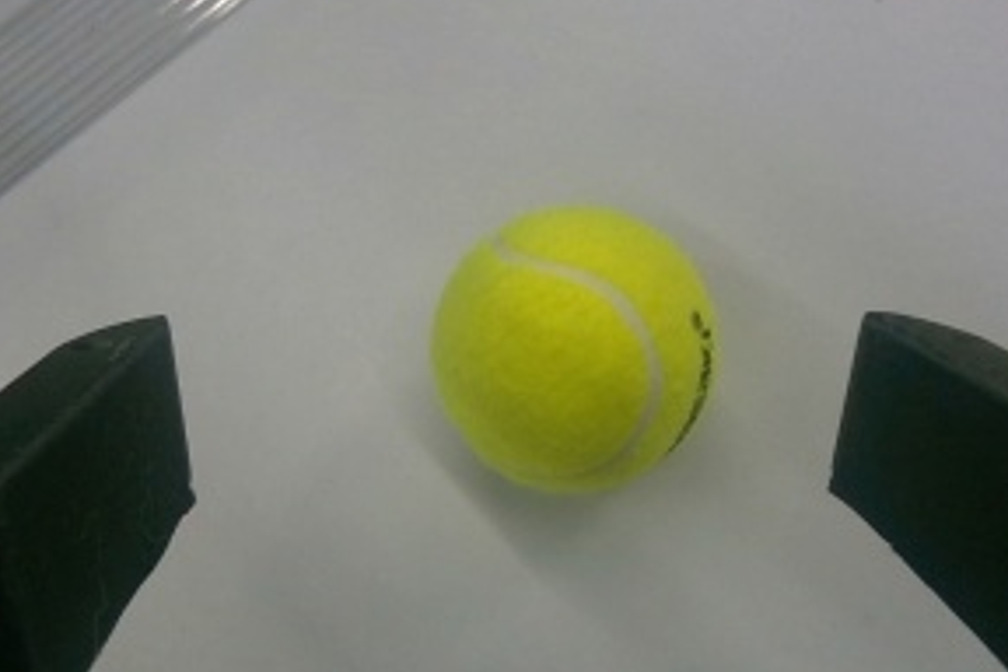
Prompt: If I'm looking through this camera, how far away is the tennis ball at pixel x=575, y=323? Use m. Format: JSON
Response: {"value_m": 0.151}

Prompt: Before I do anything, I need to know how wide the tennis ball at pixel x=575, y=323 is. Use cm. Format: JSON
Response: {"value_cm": 6.1}

